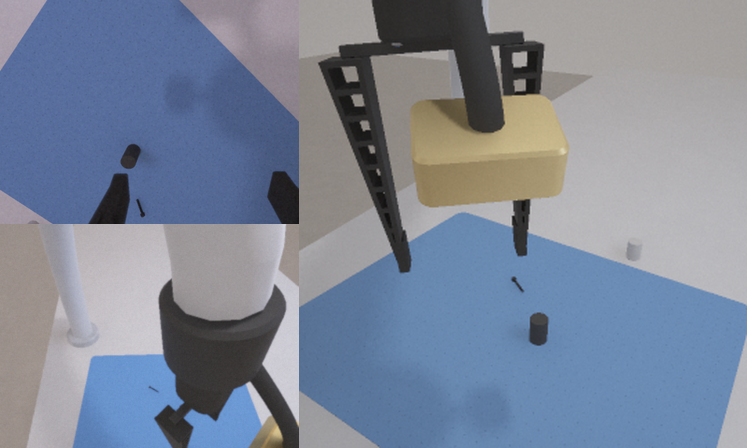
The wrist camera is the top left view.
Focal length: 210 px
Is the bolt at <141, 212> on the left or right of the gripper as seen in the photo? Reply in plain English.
Pretty sure it's left.
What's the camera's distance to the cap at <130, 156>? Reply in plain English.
I'd estimate 227 millimeters.
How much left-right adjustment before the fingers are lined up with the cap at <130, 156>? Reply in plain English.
Roughly 56 millimeters to the left.
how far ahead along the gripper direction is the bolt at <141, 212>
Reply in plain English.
About 127 millimeters, forward only.
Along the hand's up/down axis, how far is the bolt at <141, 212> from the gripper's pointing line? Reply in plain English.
About 161 millimeters down.
